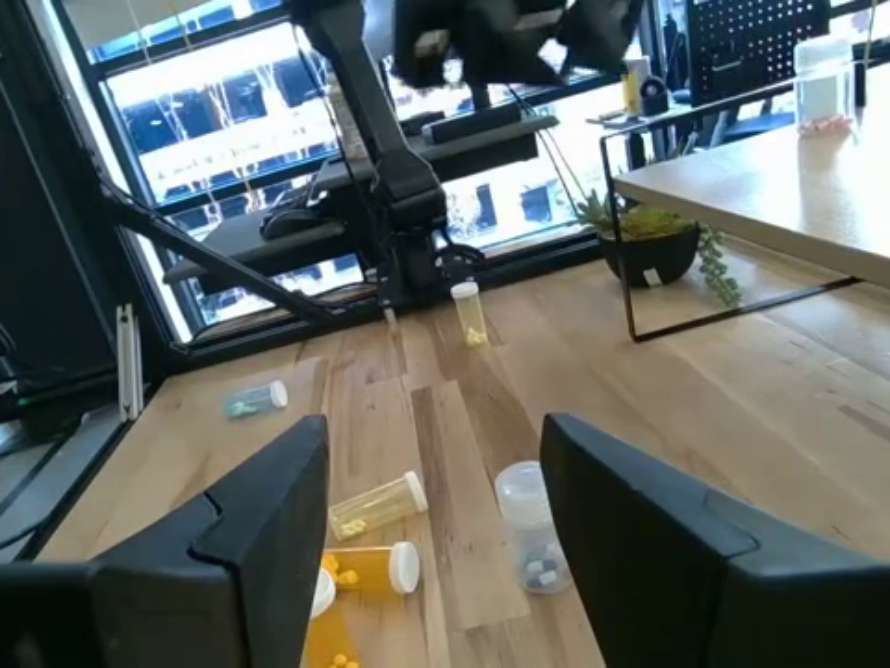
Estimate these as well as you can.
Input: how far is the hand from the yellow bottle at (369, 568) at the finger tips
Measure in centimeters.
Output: 25.4 cm
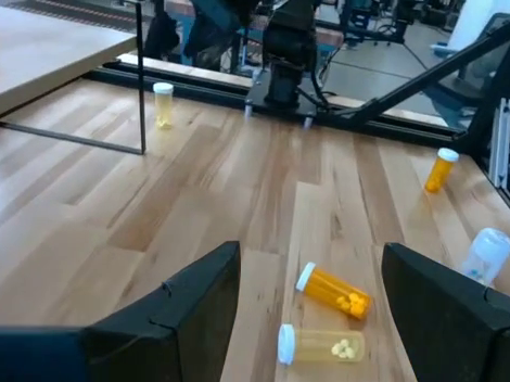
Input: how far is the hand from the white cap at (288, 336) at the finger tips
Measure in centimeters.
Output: 16.7 cm
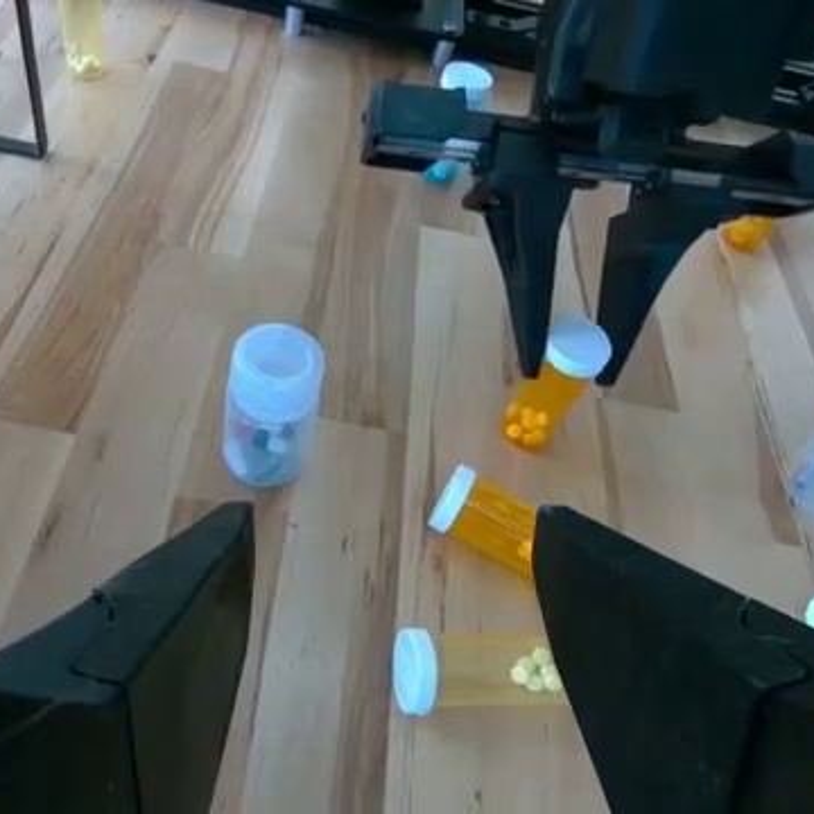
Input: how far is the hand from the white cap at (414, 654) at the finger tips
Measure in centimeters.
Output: 13.8 cm
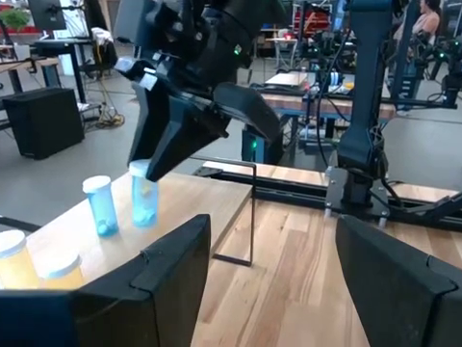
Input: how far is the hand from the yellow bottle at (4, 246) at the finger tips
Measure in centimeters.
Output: 23.0 cm
